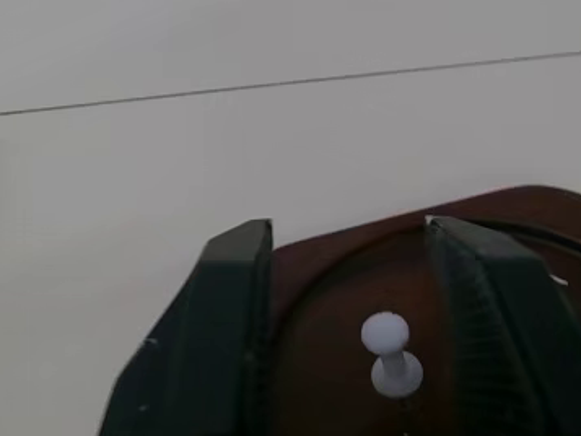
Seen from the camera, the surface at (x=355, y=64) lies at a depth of 8.5 in.
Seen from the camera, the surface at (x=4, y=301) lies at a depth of 6.2 in.
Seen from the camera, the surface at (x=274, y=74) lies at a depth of 8.3 in.
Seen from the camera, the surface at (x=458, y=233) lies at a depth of 3.7 in.
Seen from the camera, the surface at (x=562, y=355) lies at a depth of 2.6 in.
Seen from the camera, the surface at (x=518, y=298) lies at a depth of 2.8 in.
